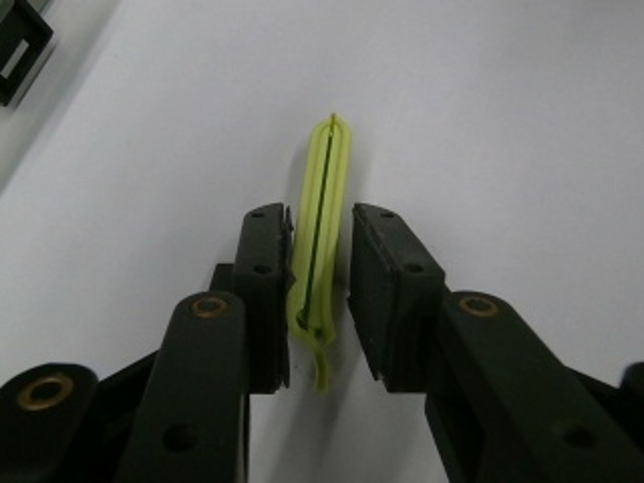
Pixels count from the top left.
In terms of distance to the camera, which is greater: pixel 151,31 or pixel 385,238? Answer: pixel 151,31
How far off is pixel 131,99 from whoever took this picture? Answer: approx. 4.9 inches
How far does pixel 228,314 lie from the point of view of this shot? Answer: approx. 2.6 inches
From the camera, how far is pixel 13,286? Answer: approx. 4.3 inches
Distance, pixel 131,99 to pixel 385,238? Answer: approx. 3.5 inches
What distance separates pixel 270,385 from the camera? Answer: approx. 3.1 inches
